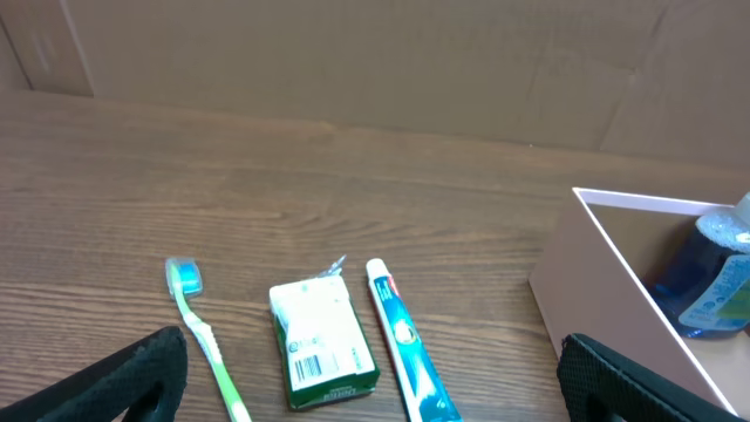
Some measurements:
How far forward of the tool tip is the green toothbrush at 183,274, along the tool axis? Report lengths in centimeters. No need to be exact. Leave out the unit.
18
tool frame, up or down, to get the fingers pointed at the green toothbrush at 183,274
down
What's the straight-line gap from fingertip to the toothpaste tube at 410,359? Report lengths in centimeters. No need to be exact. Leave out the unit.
18
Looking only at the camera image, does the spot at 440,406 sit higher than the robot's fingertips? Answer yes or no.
No.
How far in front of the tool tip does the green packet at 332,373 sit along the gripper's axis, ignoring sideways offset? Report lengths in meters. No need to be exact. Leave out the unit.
0.09
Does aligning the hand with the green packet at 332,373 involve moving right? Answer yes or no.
No.
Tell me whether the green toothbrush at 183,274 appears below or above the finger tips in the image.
Above.
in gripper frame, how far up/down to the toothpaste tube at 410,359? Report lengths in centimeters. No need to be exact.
down: 13
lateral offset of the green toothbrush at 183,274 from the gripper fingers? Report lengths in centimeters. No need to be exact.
left: 15
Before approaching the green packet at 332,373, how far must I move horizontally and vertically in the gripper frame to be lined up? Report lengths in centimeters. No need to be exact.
left: 3, then down: 12
